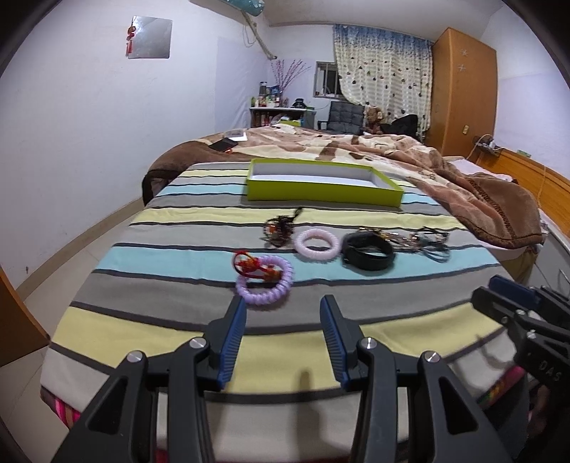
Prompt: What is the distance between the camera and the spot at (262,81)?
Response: 2.36 metres

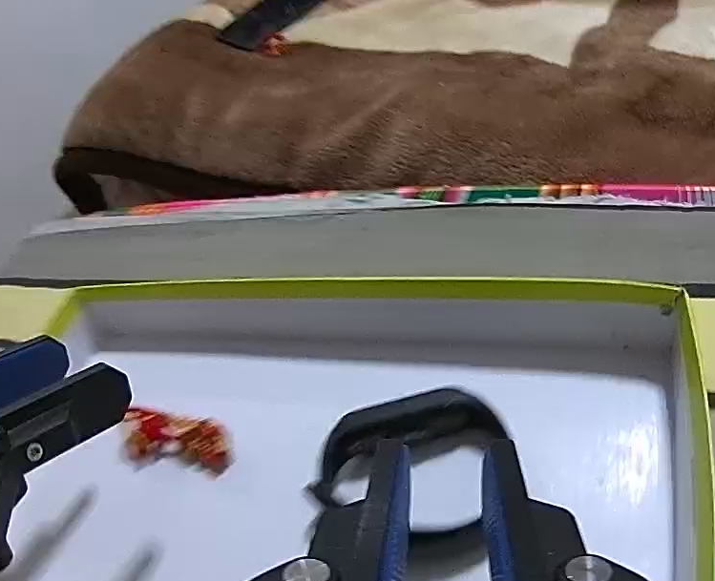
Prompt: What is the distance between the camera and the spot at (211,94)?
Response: 0.64 metres

